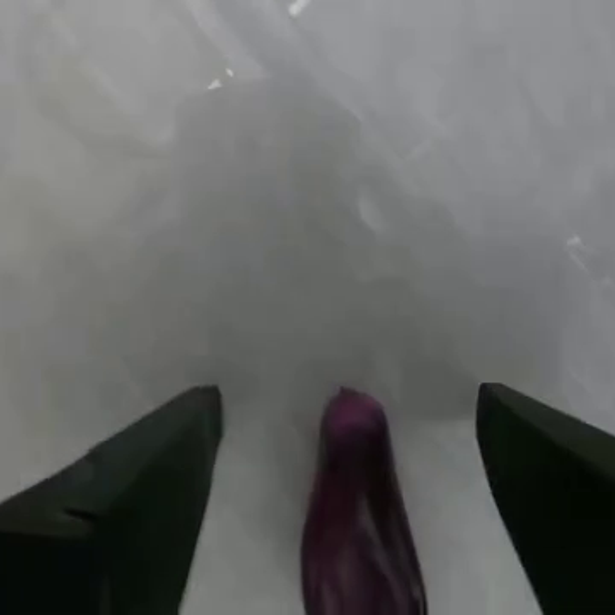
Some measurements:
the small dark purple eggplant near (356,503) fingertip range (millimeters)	18
